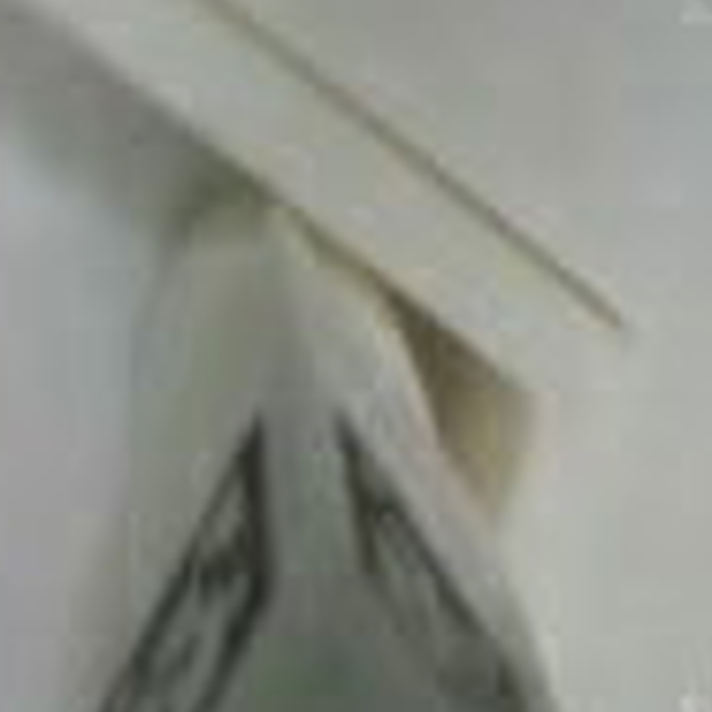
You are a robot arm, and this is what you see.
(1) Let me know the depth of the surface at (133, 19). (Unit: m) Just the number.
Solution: 0.111
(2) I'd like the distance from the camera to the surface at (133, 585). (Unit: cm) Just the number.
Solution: 10.4
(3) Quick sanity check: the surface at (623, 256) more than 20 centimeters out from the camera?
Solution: no
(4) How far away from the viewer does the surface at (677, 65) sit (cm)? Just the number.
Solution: 11.8
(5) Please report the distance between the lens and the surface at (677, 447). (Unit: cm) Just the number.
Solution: 12.4
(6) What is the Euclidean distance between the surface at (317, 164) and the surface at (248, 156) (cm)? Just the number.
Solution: 0.7
